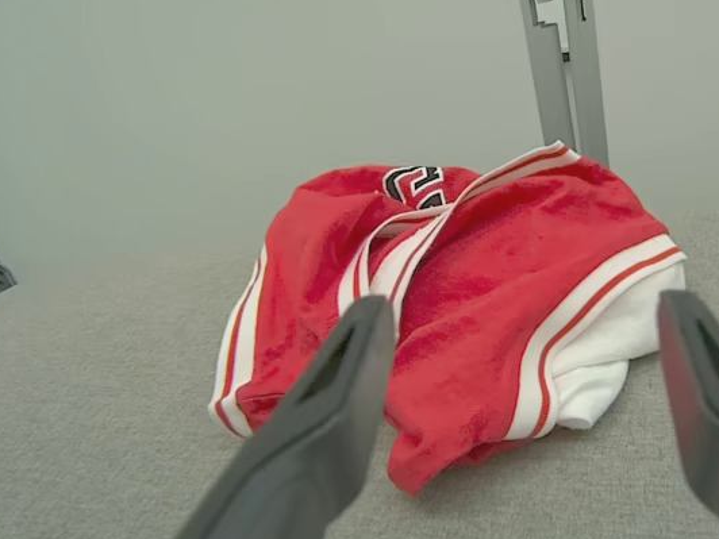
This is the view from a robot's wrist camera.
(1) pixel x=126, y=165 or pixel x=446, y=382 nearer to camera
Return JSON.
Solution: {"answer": "pixel x=446, y=382"}
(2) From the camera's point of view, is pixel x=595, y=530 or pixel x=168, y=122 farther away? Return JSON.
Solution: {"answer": "pixel x=168, y=122"}
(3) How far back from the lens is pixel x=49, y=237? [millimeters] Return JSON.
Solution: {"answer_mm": 1214}
